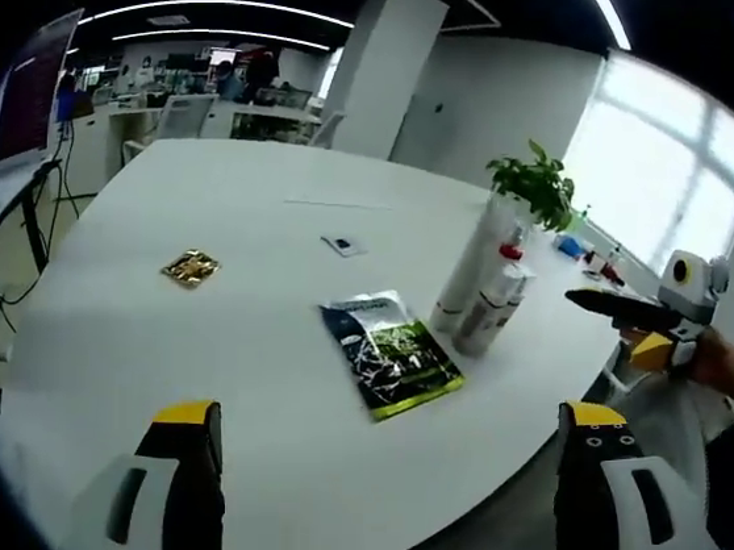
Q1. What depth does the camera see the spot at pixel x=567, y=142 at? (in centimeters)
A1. 180.9 cm

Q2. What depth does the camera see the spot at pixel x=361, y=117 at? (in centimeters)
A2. 268.8 cm

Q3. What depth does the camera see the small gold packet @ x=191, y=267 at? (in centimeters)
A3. 30.4 cm

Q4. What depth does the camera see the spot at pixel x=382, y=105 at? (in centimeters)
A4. 266.3 cm

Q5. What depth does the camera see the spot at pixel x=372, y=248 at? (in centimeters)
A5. 47.9 cm

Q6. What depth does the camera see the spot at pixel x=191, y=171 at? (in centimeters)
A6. 55.1 cm

